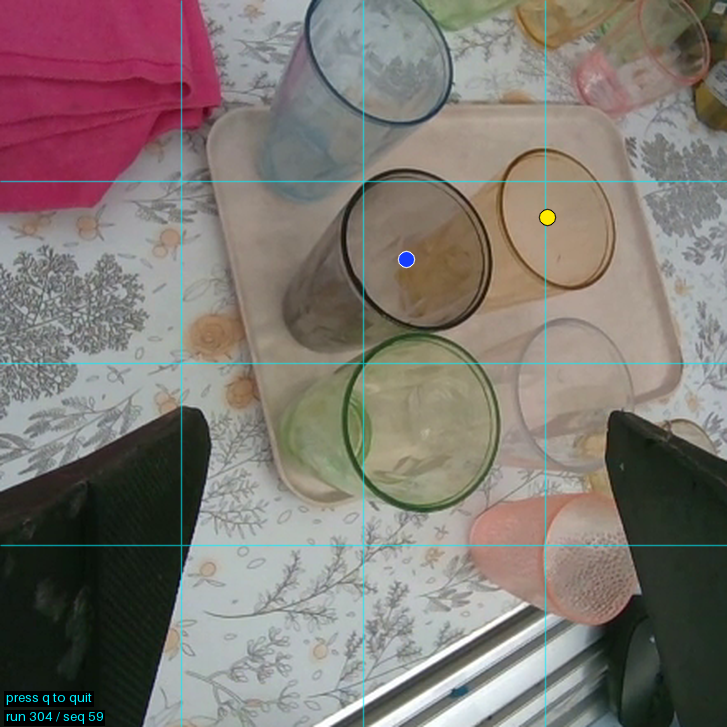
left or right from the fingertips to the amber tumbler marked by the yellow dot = right
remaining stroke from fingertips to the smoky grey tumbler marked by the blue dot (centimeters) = 21.1
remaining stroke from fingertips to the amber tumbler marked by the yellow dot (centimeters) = 20.8
